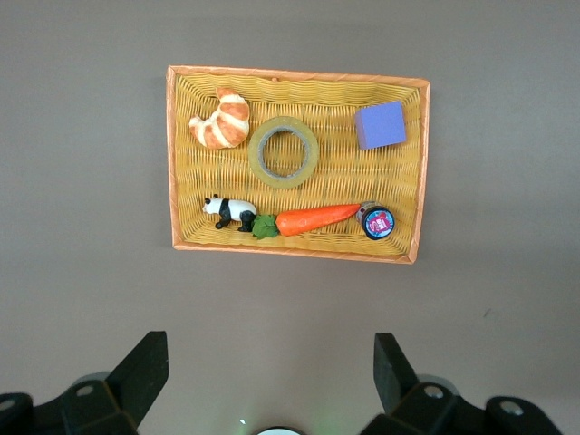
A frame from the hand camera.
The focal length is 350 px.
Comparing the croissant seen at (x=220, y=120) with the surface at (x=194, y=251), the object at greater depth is the surface at (x=194, y=251).
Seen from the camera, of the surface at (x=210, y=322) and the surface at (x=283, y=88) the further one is the surface at (x=210, y=322).
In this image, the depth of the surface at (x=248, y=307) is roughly 650 mm.
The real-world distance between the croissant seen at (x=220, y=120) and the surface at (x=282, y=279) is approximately 295 mm.
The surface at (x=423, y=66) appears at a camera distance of 572 mm.
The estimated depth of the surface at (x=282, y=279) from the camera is 640 mm.
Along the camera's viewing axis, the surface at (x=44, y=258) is 642 mm out.
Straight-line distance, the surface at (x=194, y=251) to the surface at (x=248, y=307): 143 mm.
